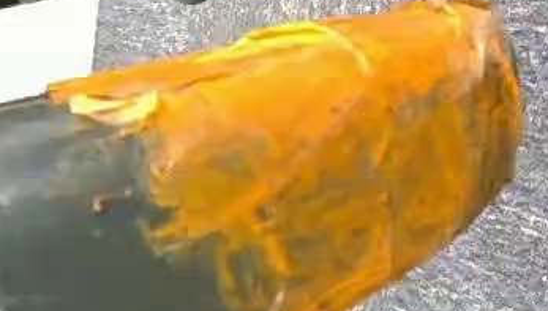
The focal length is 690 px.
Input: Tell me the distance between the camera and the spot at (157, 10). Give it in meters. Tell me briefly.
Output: Somewhere near 1.084 m.
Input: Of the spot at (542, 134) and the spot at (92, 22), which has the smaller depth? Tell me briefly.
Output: The spot at (542, 134).
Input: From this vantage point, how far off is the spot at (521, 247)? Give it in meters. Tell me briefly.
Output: Approximately 0.609 m.
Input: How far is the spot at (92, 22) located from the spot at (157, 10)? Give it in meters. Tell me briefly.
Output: roughly 0.240 m
